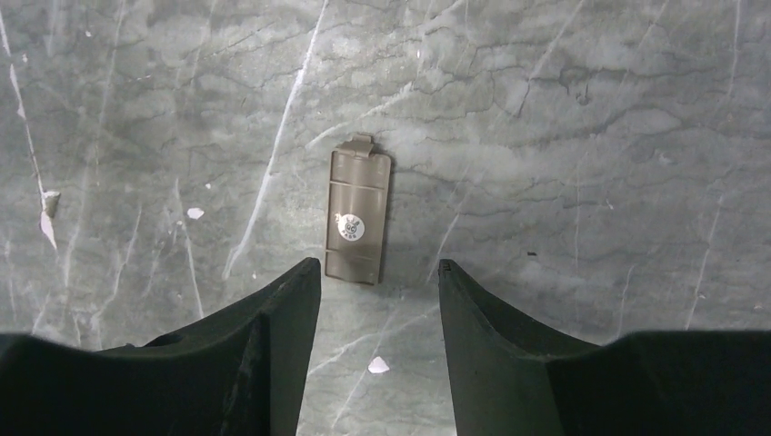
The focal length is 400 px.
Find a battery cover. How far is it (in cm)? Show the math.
Location: (357, 215)
Edges: (350, 282), (363, 133)
Size in pixels = √((363 - 350)² + (282 - 133)²) = 150 px
True size ≈ 6.1 cm
Depth = focal length · true size / size in pixels = 400 · 6.1 / 150 = 16.3 cm
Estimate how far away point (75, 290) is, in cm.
20.5
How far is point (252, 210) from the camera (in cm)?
16.7
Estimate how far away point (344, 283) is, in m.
0.169
